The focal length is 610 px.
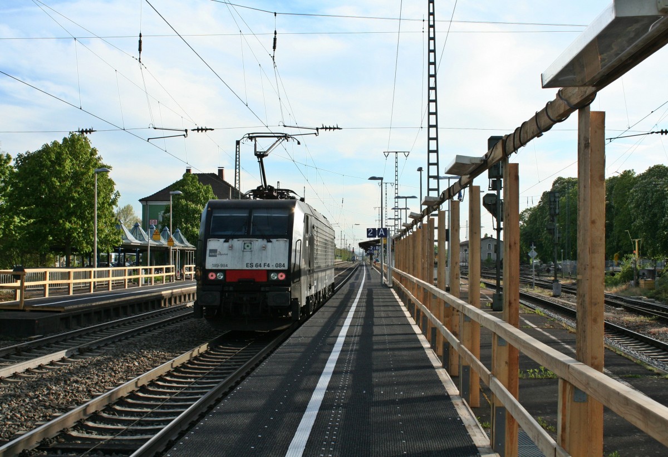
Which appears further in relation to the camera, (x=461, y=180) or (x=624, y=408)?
(x=461, y=180)

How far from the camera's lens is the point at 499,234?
40.7 feet

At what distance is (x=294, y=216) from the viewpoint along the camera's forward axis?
13180 millimetres

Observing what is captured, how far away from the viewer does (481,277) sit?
5428cm

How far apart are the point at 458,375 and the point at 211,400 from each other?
3.00 metres

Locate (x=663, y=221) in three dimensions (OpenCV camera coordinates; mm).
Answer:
(20605, -418, 38312)

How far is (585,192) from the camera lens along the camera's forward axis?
323 cm

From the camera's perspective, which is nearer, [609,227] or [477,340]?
[477,340]

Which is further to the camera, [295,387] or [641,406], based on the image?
[295,387]

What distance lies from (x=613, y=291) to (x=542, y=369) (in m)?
27.8

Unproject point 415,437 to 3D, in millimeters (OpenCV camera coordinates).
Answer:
(649, 1662, 4875)

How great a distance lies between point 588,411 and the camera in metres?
3.15

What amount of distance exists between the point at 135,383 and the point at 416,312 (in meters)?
6.97

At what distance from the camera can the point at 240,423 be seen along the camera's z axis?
530cm

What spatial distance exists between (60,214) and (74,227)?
1.11 metres

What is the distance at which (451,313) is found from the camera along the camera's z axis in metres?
7.78

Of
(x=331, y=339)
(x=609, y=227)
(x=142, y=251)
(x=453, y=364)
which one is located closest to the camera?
(x=453, y=364)

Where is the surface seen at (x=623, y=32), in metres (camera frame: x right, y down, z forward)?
(1.25, -0.84, 2.64)

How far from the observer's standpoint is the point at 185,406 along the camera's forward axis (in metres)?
7.31

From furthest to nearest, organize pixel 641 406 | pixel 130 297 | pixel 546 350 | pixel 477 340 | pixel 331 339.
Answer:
1. pixel 130 297
2. pixel 331 339
3. pixel 477 340
4. pixel 546 350
5. pixel 641 406

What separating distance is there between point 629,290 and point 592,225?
108 feet

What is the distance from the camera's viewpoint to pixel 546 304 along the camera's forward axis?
2350cm

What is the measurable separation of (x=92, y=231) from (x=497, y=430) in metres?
34.5
